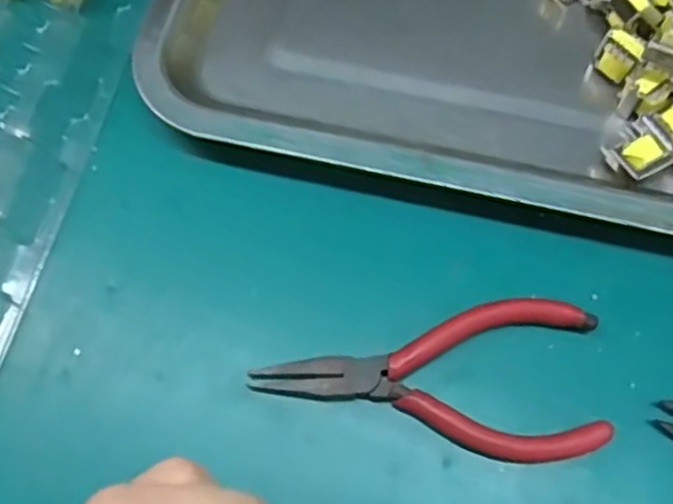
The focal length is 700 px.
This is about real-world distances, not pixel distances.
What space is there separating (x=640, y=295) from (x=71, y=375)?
0.220 m

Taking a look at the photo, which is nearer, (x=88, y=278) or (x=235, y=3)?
(x=88, y=278)

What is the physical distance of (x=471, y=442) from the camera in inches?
9.73

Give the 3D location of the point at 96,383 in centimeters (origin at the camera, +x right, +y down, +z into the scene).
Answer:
(-9.1, 5.0, 26.7)

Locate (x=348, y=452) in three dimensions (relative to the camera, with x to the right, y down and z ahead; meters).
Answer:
(0.004, 0.073, 0.255)

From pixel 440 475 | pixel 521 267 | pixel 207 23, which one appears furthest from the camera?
pixel 207 23

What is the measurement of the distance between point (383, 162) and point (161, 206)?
0.309ft

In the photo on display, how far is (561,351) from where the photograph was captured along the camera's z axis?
0.266 m

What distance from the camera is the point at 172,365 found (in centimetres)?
26.9

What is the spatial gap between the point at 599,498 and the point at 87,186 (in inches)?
9.13

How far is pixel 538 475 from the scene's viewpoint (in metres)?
0.248

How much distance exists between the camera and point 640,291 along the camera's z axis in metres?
0.271

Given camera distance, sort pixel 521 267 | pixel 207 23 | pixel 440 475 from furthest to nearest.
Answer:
pixel 207 23, pixel 521 267, pixel 440 475

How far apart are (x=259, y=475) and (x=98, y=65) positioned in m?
0.190

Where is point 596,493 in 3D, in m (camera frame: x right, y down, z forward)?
(0.091, 0.084, 0.245)

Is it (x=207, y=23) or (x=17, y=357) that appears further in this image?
(x=207, y=23)

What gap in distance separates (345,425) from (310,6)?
18.9cm

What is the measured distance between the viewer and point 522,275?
0.900ft

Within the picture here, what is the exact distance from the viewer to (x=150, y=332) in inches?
10.78

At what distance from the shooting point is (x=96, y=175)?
0.976 ft

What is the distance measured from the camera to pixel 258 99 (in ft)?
0.994

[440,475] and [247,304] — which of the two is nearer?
[440,475]

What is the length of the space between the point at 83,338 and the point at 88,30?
140 mm
